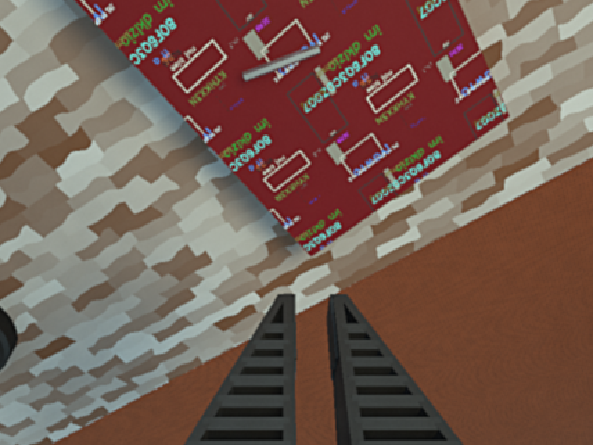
### Of the point at <487, 90> and the book near <276, 3>, which is a longer way from the camera?
The point at <487, 90> is further away.

### I need to know which of the point at <103, 78> and the point at <273, 272> is farther from the camera.
The point at <273, 272> is farther.

### How far away from the viewer does the point at <193, 391> sit, in cm? A rough figure will do.
The camera is 173 cm from the point at <193, 391>.

### I need to know which of the point at <241, 276> and the point at <139, 417> is farther from the camera.
The point at <139, 417>.

### Distance from the point at <139, 417> to the book near <276, 3>, in cm? A rough figure will do.
Somewhere around 190 cm.

### Work out how far the point at <89, 373> is from the camera's viewpoint. (in cm) A rough figure will do.
Estimated at 39 cm.

